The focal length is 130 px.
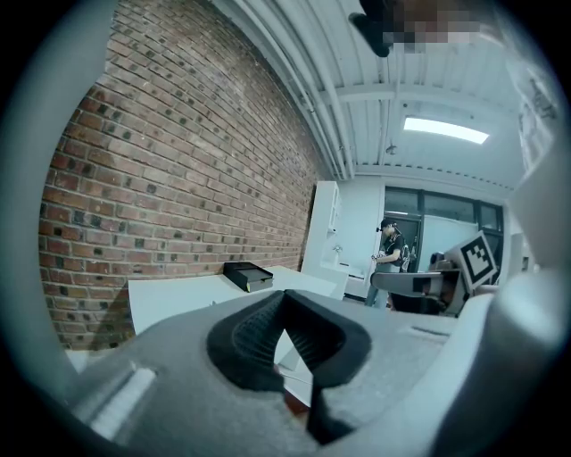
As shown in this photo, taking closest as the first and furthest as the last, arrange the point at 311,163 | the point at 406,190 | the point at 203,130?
the point at 203,130
the point at 311,163
the point at 406,190

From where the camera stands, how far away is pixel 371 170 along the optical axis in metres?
2.515

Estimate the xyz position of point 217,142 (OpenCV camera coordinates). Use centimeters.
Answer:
(-37.6, -46.9, 63.9)

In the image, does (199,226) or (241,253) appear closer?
(199,226)

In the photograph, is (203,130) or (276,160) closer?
(203,130)

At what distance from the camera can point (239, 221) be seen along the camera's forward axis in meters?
0.881

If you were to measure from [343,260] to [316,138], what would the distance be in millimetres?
2296

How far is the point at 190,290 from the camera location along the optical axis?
20.19 inches

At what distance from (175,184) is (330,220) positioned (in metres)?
1.647

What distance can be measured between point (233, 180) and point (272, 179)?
0.397 meters

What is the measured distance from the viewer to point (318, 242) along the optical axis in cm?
172.2

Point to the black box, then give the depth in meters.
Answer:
(248, 275), 0.734 meters

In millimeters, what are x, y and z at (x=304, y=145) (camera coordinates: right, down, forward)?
(240, -989, 1494)

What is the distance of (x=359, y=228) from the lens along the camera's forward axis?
101.24 inches

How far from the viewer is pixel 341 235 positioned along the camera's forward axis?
2705 millimetres

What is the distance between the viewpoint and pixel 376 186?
99.21 inches

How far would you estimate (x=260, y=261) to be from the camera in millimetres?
1131

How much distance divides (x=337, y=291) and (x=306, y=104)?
7.566 feet
